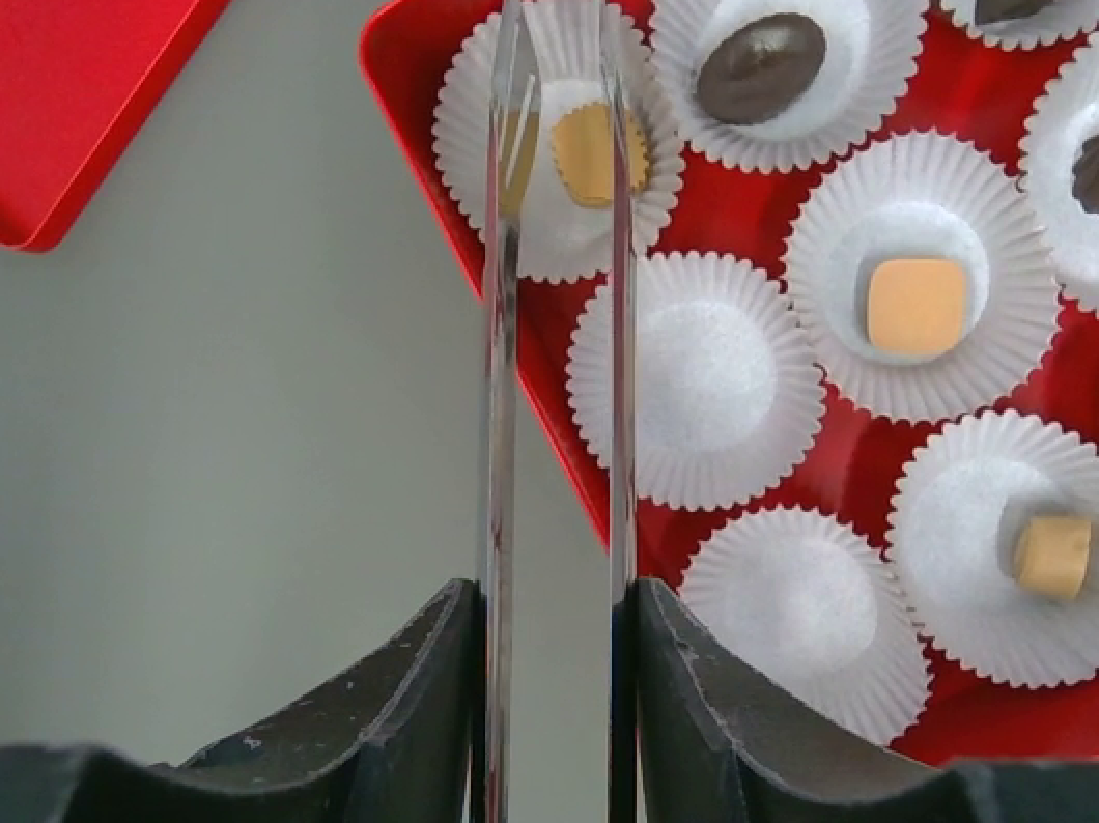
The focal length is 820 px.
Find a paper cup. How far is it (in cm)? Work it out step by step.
Location: (795, 593)
Endpoints: (713, 535), (927, 688)
Apparent size = sqrt((927 - 713)^2 + (688 - 535)^2) = 263 px
Physical size: about 7.3 cm
Distance = focal length * physical size / apparent size = 820 * 7.3 / 263 = 22.8 cm
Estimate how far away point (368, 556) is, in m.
0.289
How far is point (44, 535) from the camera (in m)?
0.313
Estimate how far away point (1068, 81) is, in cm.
20.6
